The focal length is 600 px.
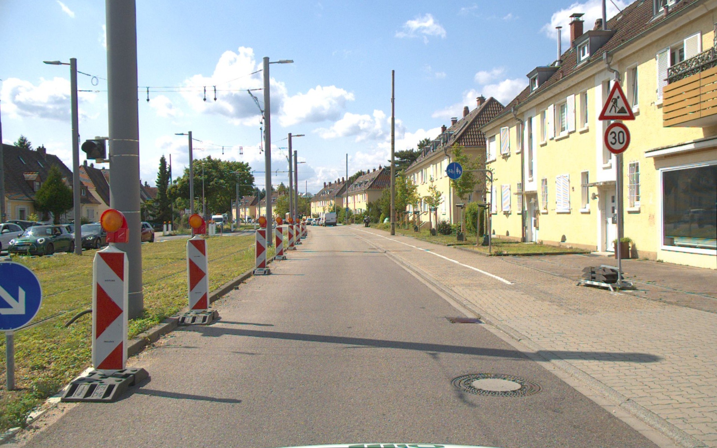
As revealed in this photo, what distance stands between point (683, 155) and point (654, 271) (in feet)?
11.6

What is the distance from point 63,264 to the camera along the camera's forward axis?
23.0 m

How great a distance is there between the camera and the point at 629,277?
1388 cm

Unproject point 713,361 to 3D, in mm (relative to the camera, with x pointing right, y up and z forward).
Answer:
(3579, -1378, 6186)

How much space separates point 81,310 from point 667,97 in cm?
1411

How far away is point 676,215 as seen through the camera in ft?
55.5

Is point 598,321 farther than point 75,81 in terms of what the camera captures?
No

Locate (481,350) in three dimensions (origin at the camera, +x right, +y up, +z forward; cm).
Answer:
(136, -145, 703)

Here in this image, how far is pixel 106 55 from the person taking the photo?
8483 mm

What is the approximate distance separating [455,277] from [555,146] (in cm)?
1307

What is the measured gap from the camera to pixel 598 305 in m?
9.87

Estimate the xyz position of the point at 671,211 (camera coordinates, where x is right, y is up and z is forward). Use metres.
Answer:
(8.66, 0.25, 17.00)

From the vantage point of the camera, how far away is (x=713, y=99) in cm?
1330

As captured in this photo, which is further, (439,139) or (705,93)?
(439,139)

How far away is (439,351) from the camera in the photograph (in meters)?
6.94

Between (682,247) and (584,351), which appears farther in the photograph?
(682,247)

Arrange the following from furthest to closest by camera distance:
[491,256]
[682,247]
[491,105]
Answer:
[491,105]
[491,256]
[682,247]

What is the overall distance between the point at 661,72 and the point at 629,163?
9.96 feet

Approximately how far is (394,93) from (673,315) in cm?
3935

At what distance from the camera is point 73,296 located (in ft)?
43.2

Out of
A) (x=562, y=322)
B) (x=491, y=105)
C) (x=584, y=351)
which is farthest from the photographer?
(x=491, y=105)

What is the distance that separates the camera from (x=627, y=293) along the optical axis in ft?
36.6

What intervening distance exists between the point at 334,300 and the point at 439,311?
211 centimetres
